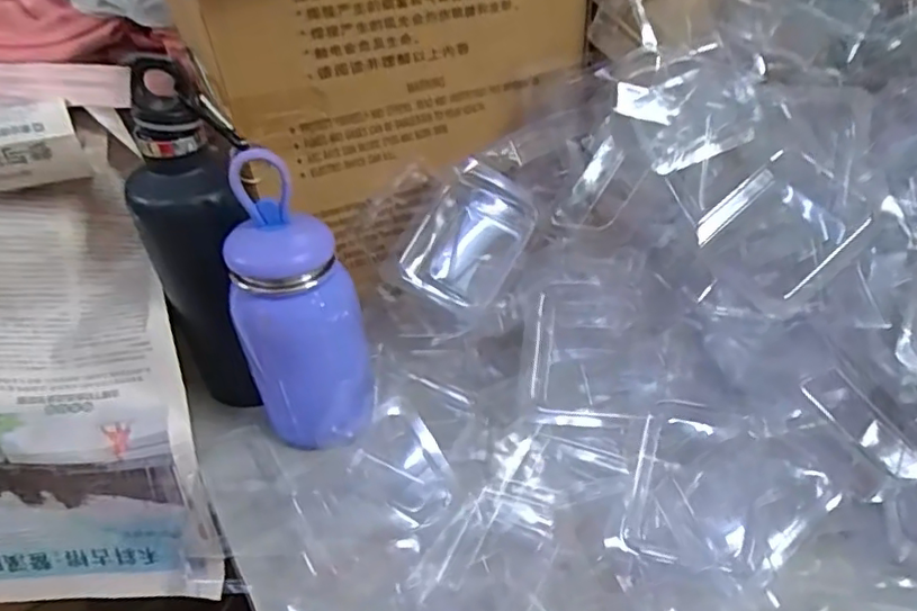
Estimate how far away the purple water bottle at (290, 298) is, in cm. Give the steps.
Endpoints: (248, 148), (333, 445)
Physical span ≈ 19.5 cm
Span in pixels = sqrt((333 - 248)^2 + (445 - 148)^2) = 309 px
Focal length ≈ 660 px
Depth = focal length * physical span / span in pixels = 660 * 19.5 / 309 = 41.7 cm
